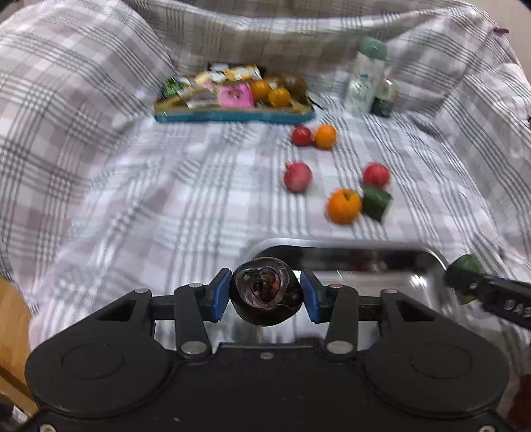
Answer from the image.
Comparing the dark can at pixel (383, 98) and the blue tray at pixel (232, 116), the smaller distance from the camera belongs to the blue tray.
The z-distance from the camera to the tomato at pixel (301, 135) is 37.3cm.
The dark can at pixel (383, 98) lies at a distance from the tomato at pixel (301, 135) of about 29.0cm.
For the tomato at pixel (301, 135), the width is 3.5cm.
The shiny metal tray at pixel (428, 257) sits 25.4cm from the camera.
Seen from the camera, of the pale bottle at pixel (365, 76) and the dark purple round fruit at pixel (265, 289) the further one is the pale bottle.
